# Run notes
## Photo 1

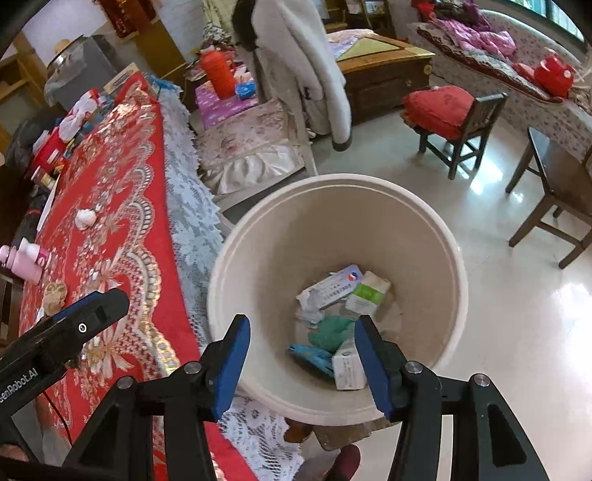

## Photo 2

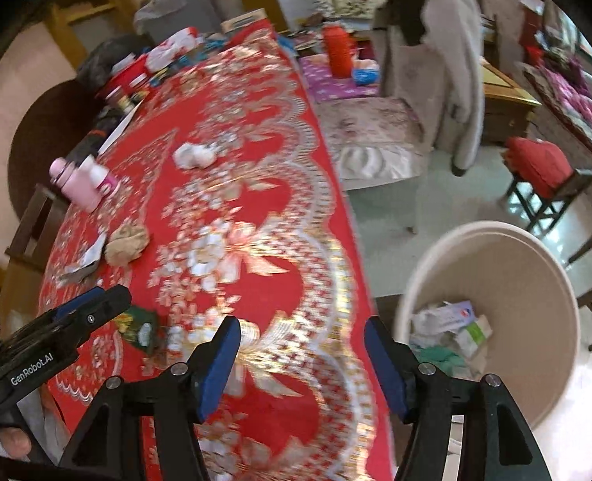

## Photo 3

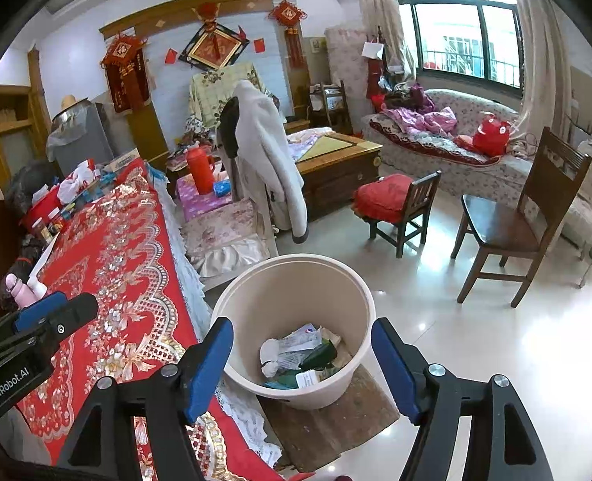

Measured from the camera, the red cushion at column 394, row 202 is 46 inches away.
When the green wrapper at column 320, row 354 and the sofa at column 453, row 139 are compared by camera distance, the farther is the sofa.
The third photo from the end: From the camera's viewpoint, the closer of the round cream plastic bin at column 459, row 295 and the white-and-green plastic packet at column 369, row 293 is the round cream plastic bin.
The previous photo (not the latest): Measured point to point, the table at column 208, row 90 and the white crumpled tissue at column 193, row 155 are 17 inches apart.
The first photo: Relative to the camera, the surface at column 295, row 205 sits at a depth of 12 inches.
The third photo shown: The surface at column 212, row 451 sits 7 inches from the camera.
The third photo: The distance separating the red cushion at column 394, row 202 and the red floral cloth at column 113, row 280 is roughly 48 inches.
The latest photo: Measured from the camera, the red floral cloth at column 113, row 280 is 17 inches away.
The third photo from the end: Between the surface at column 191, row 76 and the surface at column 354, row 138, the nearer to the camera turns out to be the surface at column 354, row 138.
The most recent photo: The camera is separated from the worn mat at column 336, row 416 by 16 inches.
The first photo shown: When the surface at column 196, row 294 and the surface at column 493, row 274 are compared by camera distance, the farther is the surface at column 493, row 274.
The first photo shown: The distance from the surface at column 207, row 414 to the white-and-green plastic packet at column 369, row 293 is 15 inches.
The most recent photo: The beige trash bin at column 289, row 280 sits 19 inches from the camera.
